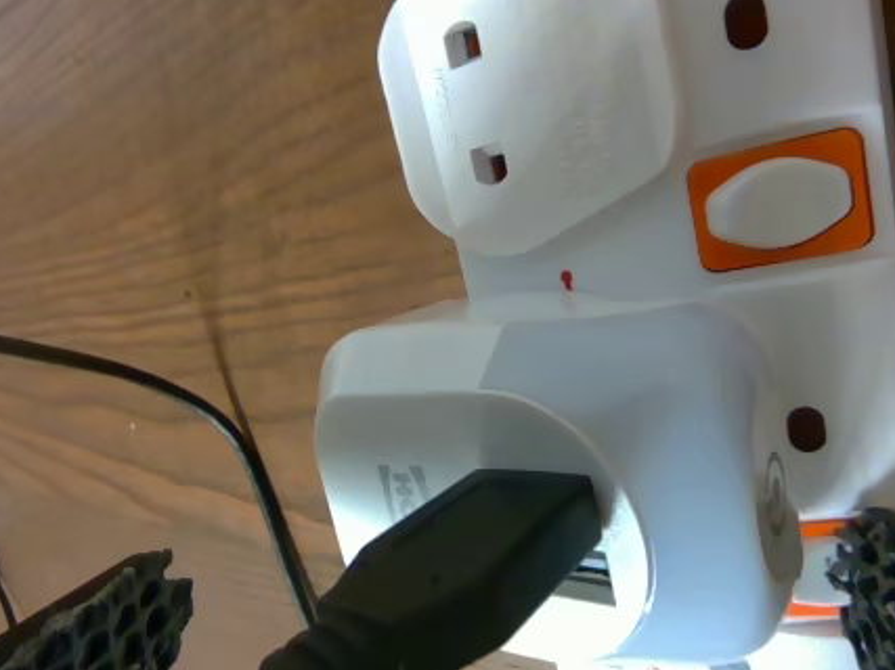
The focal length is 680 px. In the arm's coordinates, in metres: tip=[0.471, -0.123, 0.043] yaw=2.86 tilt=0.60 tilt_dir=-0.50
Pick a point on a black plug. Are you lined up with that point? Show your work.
Black plug: pixel (439, 591)
Spot straight below the gripper: (638, 444)
Error right in the picture ≈ 0.015 m, ignoring height (the point only appears left of the landing spot because of the viewpoint)
Error up in the picture ≈ 0.024 m, ignoring height (the point only appears below the landing spot because of the viewpoint)
Picture right, in the arm's axes = (cos(yaw), sin(yaw)) = (cos(2.86), sin(2.86)) = (-0.961, 0.278)
Picture up, in the arm's axes = (-sin(yaw), cos(yaw)) = (-0.278, -0.961)
Move = error right × picture right + error up × picture up = 0.015 × (-0.961, 0.278) + 0.024 × (-0.278, -0.961) = (-0.021, -0.019) m
Goal = tip + move = (0.471, -0.123) + (-0.021, -0.019) = (0.450, -0.142) m
Distance to move = √((-0.021)² + (-0.019)²) = 0.028 m
Lined up (within 0.02 m)? 0.028 ≥ 0.02, so no
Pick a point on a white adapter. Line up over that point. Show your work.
White adapter: pixel (640, 105)
Spot straight below the gripper: (638, 444)
Error right in the picture ≈ 0.009 m
Error up in the picture ≈ 0.064 m
Picture right, in the arm's axes = (cos(yaw), sin(yaw)) = (cos(2.86), sin(2.86)) = (-0.961, 0.278)
Picture up, in the arm's axes = (-sin(yaw), cos(yaw)) = (-0.278, -0.961)
Move = error right × picture right + error up × picture up = 0.009 × (-0.961, 0.278) + 0.064 × (-0.278, -0.961) = (-0.026, -0.059) m
Goal = tip + move = (0.471, -0.123) + (-0.026, -0.059) = (0.445, -0.182) m
Distance to move = √((-0.026)² + (-0.059)²) = 0.064 m
Lined up to begin with (within 0.02 m)? 0.064 ≥ 0.02, so no
